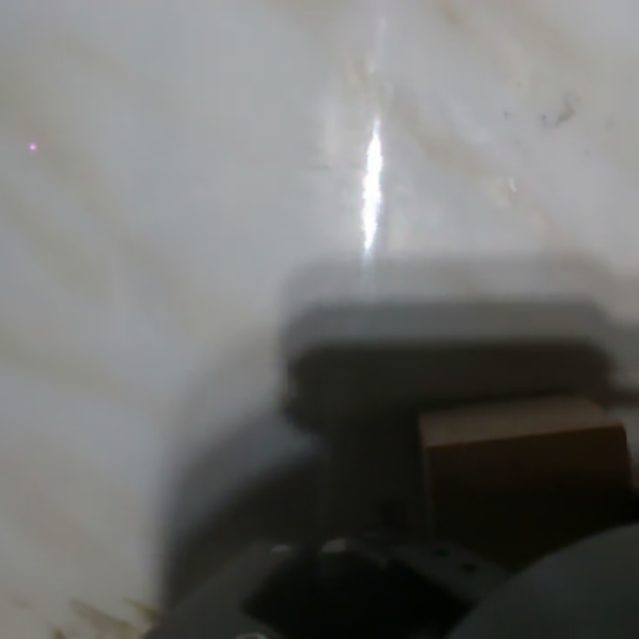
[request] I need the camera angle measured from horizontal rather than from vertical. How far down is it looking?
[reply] 85 deg.
